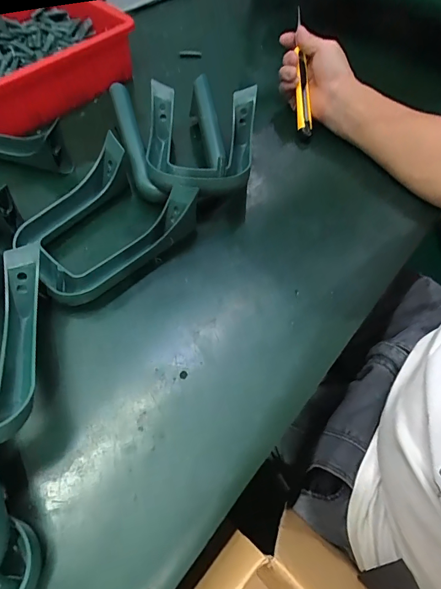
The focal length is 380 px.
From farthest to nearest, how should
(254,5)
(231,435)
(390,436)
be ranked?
(254,5) → (390,436) → (231,435)

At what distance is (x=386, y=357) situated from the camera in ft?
1.260

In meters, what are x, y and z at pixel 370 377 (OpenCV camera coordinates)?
(0.150, 0.083, 0.381)

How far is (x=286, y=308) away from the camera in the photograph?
0.365m

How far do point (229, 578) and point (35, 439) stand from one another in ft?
0.580

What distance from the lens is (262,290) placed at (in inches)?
14.86

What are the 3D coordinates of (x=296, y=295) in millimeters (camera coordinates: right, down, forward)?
(76, 1, 376)

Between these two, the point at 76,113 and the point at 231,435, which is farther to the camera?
the point at 76,113

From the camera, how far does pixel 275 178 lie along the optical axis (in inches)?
18.27

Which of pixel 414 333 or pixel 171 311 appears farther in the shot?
pixel 414 333

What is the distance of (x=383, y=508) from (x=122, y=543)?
24.0 cm

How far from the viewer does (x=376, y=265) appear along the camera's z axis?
39.8 cm

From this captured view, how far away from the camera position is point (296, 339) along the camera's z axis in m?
0.345

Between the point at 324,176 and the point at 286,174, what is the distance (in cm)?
5.0

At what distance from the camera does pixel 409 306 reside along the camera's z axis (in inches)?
17.34

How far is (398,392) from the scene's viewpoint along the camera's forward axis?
353 millimetres

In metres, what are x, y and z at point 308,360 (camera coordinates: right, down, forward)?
(0.078, 0.059, 0.336)

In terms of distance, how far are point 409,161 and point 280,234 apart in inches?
6.90

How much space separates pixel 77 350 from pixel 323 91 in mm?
427

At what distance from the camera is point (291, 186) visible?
465mm

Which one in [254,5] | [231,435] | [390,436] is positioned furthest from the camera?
[254,5]

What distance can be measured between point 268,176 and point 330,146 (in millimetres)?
105

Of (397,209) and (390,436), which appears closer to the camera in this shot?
(390,436)
